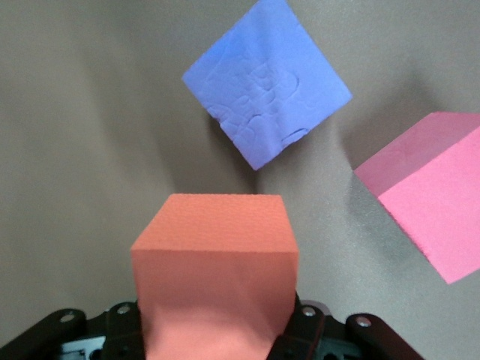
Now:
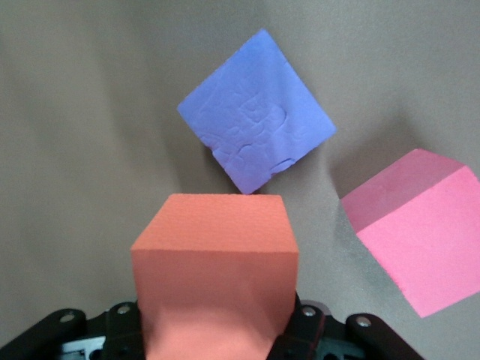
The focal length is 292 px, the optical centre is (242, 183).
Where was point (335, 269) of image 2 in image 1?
[351, 243]
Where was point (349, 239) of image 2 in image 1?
[364, 212]
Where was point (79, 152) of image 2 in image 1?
[79, 138]
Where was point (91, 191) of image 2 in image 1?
[94, 179]
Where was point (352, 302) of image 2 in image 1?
[368, 279]
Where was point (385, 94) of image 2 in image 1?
[398, 57]
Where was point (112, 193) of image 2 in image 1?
[116, 179]
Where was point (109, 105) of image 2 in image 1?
[107, 86]
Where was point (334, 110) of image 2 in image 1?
[344, 77]
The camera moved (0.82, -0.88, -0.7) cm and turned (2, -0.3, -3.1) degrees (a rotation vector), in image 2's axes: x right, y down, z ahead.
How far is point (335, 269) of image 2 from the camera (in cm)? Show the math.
Match in image 1: (351, 243)
Lens distortion: small
Without the rotation = (351, 243) rotated by (-2, 0.3, 3.1) degrees = (350, 260)
Parallax in x = 350 - 335 = 15 px
Pixels from centre = 350 - 242 = 108 px
Depth = (focal length * move right - pixels from centre * move ahead) / parallax = (292 * 0.82 - 108 * (-0.7)) / 15 = (239.44 - (-75.6)) / 15 = 315.04 / 15 = 21.0 cm
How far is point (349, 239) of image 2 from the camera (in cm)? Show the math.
Match in image 1: (364, 212)
Lens distortion: small
Without the rotation = (364, 212) rotated by (-2, 0.3, 3.1) degrees = (364, 229)
Parallax in x = 364 - 349 = 15 px
Pixels from centre = 364 - 242 = 122 px
Depth = (focal length * move right - pixels from centre * move ahead) / parallax = (292 * 0.82 - 122 * (-0.7)) / 15 = (239.44 - (-85.4)) / 15 = 324.84 / 15 = 21.7 cm
